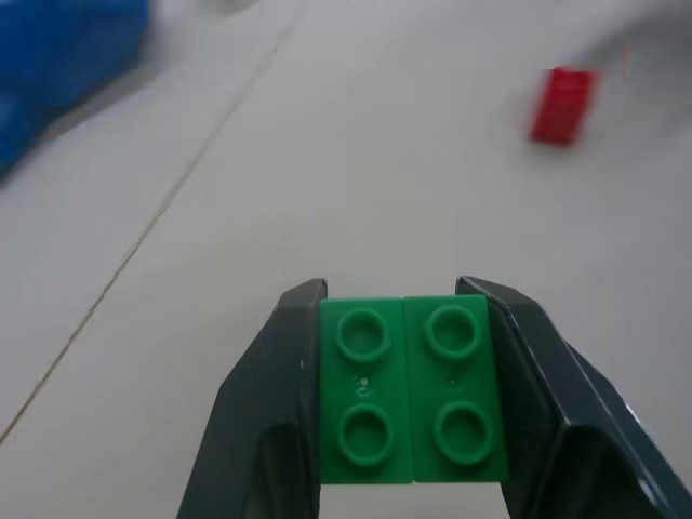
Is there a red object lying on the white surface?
Yes, a small red object is lying on the white surface.
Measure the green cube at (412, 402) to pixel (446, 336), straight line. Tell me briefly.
The Euclidean distance from the green cube at (412, 402) to pixel (446, 336) measures 0.5 inches.
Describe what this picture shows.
A dark two-fingered gripper is around two green toy bricks above a white surface, with a blurry red object and a blurry blue object in the background.
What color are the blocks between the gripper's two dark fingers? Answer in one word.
Green
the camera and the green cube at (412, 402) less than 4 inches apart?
yes
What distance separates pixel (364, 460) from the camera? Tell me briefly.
From the viewpoint of this photo, pixel (364, 460) is 2.7 inches away.
